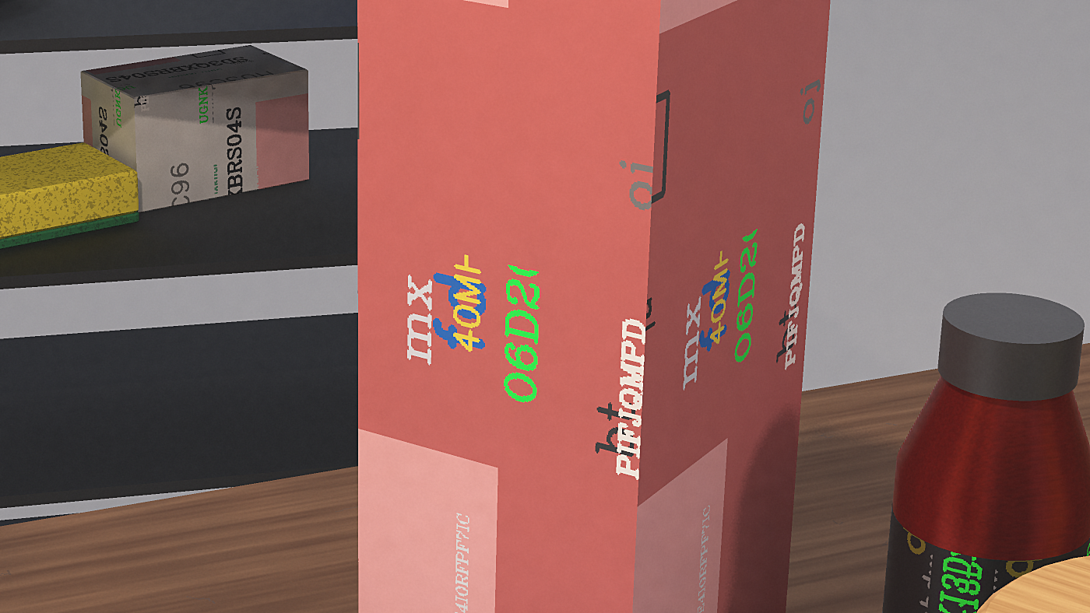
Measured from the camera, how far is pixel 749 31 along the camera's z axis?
0.47 m

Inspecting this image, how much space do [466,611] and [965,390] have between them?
4.61 inches

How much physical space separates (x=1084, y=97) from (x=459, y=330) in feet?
11.26

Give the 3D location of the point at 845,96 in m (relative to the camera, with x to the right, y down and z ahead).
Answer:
(0.481, -0.337, 3.752)

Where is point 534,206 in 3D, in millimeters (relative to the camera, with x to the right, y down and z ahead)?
(-2, -20, 467)

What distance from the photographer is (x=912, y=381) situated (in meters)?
0.77

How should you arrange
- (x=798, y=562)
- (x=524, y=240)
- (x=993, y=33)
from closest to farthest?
(x=524, y=240) < (x=798, y=562) < (x=993, y=33)

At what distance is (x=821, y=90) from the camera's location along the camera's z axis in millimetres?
514

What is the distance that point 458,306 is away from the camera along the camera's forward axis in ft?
1.59

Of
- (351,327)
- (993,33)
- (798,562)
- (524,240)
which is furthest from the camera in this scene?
(993,33)

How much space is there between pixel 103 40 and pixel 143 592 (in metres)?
0.72

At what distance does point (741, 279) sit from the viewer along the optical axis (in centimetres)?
49.8

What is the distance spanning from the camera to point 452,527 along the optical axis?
0.50m

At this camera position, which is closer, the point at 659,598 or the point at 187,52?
the point at 659,598

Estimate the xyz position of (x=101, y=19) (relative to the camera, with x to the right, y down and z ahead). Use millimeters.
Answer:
(-251, -163, 1328)

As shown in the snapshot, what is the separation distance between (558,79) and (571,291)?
1.70 inches

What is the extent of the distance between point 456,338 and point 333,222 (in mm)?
951

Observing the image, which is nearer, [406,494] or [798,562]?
[406,494]

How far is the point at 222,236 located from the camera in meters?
1.40

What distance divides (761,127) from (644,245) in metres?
0.05

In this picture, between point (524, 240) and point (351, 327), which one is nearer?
point (524, 240)

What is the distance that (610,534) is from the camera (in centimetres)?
48.2

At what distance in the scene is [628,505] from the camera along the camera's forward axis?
477mm
